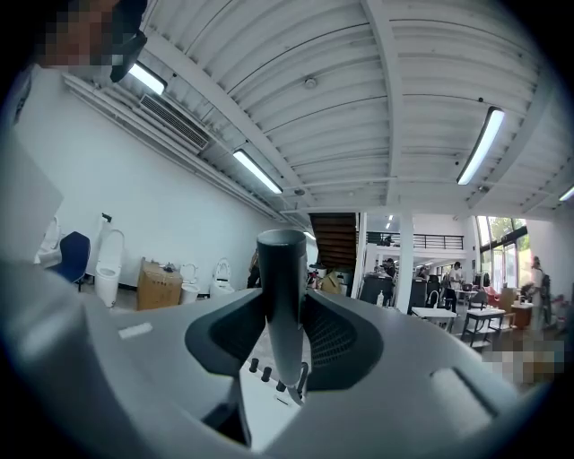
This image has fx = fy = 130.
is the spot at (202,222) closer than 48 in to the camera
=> Nope.
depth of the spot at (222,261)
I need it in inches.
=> About 118.5 in.
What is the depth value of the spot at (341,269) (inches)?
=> About 141.0 in.
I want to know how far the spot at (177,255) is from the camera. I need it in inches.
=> About 86.5 in.
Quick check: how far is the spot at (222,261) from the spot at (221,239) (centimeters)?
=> About 51.7 cm.
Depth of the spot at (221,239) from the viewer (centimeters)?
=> About 307.0 cm.
